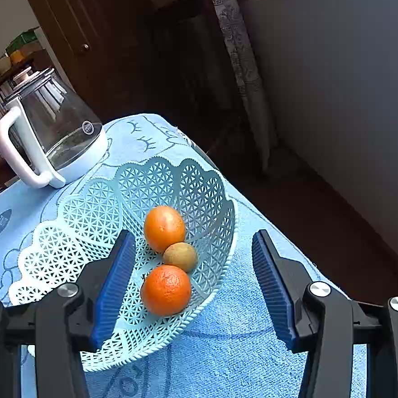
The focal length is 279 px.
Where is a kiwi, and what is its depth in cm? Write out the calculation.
Position in the image: (180, 256)
Edge pixels: (166, 249), (197, 262)
Size in pixels = sqrt((197 - 166)^2 + (262 - 249)^2) = 34 px
Physical size: about 2.7 cm
Depth = focal length * physical size / size in pixels = 279 * 2.7 / 34 = 22.2 cm
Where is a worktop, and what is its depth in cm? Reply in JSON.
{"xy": [231, 391], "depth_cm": 12.5}
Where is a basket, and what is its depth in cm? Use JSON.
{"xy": [86, 232], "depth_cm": 28.3}
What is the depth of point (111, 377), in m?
0.16
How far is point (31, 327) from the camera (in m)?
0.06
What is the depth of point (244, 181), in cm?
133.9
